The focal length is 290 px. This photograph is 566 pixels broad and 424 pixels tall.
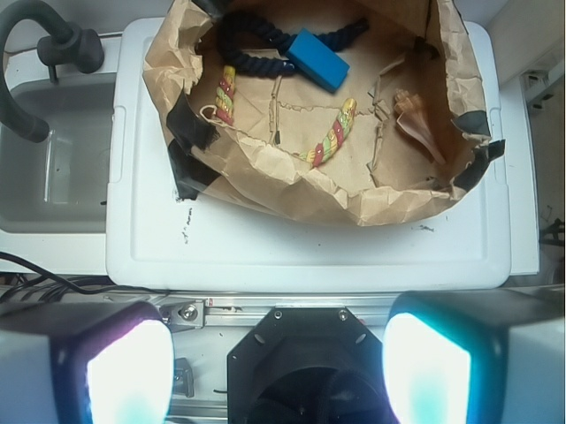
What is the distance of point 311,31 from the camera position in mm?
312

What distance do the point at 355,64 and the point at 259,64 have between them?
0.104 metres

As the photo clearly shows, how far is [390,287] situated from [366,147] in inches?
5.80

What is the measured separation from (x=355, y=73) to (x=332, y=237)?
178 millimetres

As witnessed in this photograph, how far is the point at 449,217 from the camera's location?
0.993ft

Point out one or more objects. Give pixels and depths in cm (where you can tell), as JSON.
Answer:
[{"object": "white lid", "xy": [301, 246]}, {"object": "blue block", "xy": [317, 58], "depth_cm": 30.2}, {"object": "bag", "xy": [292, 173]}]

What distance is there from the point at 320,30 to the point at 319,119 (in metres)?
0.104

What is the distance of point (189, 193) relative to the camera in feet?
0.987

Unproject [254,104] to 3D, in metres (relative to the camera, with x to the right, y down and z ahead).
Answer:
(-0.016, -0.119, 0.309)

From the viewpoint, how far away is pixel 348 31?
1.006 ft

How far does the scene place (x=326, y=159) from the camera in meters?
0.298

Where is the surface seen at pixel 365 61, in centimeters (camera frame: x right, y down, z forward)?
(10.5, -16.9, 31.0)

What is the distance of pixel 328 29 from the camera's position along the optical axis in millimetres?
313

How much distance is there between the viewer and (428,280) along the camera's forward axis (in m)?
0.296

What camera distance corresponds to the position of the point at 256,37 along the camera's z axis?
1.041 feet
